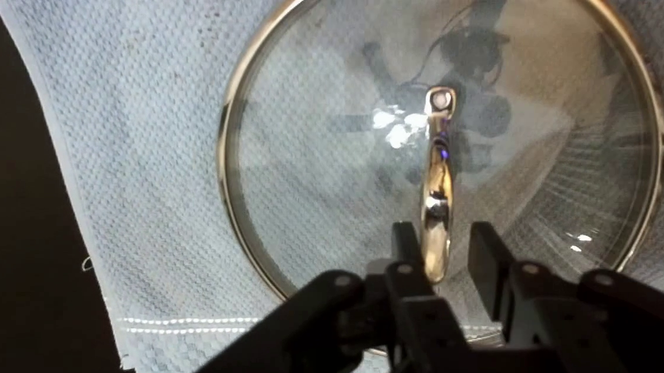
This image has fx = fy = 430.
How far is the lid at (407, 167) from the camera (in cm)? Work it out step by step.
Physical size ≈ 24.9 cm
Endpoints: (219, 167), (661, 167)
Size in the image = 661 − 219 = 442 px
Distance from the camera = focal length × physical size / size in the image = 430 × 24.9 / 442 = 24.2 cm
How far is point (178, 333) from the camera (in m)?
0.32
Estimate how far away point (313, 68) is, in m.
0.24
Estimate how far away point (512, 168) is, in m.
0.25
